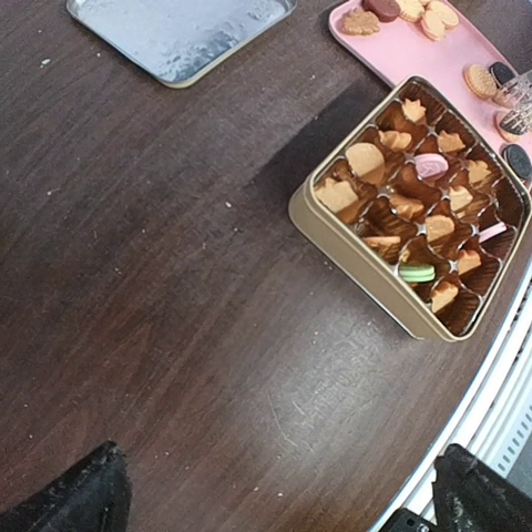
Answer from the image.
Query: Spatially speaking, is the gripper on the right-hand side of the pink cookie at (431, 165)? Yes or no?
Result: no
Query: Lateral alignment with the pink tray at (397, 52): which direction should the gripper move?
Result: right
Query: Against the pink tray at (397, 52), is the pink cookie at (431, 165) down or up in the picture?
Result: down
